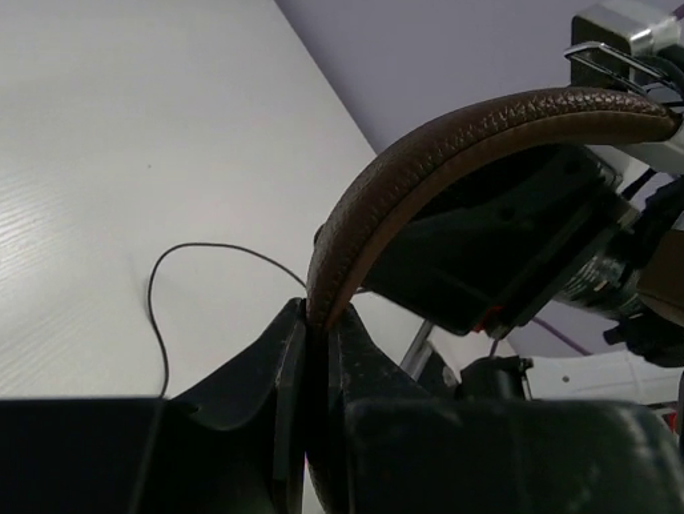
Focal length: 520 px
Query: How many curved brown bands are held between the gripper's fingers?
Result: There is one curved brown band between the fingers.
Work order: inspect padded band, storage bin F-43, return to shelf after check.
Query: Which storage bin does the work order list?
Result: Bin F-43
Query: What's the camera depth reading for point (147,302)? Answer in a sentence.
Result: I'd say 0.427 metres.
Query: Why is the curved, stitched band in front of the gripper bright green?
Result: It's brown, not green.
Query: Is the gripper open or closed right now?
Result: The gripper is closed on the curved band.
